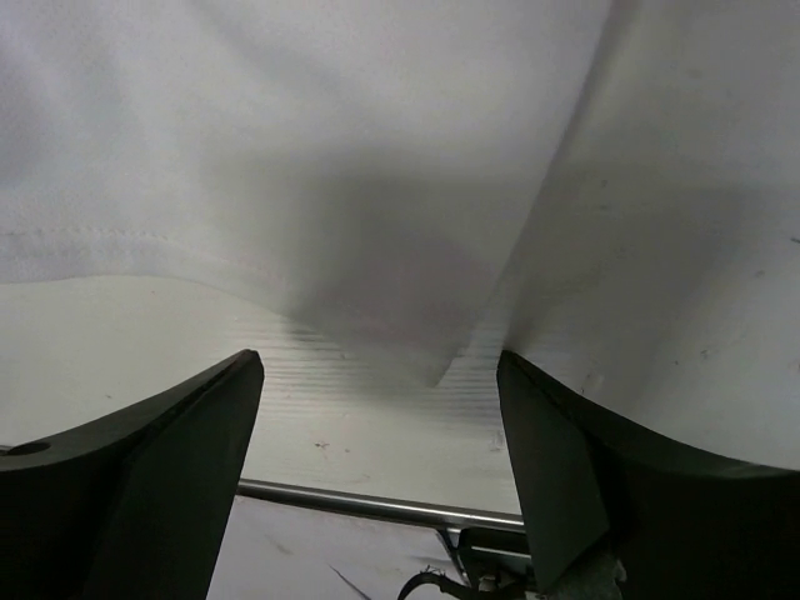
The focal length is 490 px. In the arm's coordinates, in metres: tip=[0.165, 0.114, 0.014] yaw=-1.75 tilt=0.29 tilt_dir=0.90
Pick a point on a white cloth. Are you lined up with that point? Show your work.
White cloth: at (329, 161)
Going straight down, the gripper lands at: (385, 346)
Offset right in the picture ≈ -0.012 m
Offset up in the picture ≈ 0.061 m
Picture right, in the arm's axes = (cos(yaw), sin(yaw)) = (cos(-1.75), sin(-1.75)) = (-0.178, -0.984)
Picture up, in the arm's axes = (-sin(yaw), cos(yaw)) = (0.984, -0.178)
Move = offset right × picture right + offset up × picture up = -0.012 × (-0.178, -0.984) + 0.061 × (0.984, -0.178) = (0.062, 0.001) m
Target = tip + move = (0.165, 0.114) + (0.062, 0.001) = (0.227, 0.115) m
Distance to move = √(0.062² + 0.001²) = 0.062 m
Lined up (within 0.02 m)? 0.062 ≥ 0.02, so no
